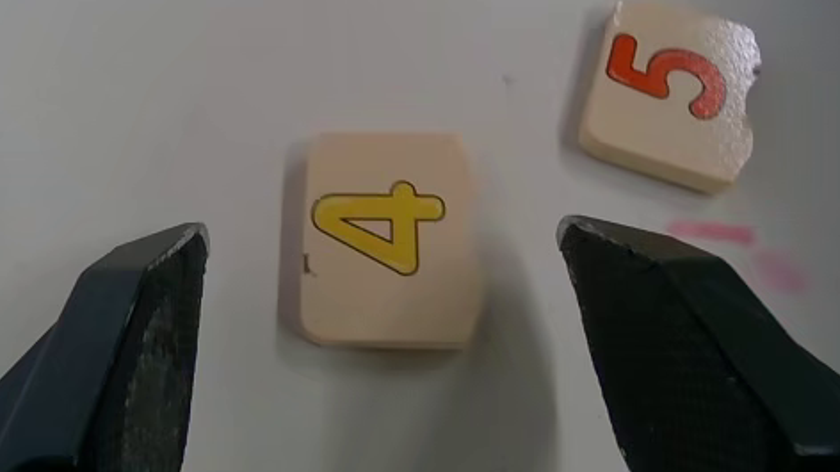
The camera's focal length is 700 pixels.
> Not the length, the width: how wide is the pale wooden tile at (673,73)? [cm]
Probably around 2.7 cm.
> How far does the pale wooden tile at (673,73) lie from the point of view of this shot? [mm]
Roughly 127 mm from the viewpoint.
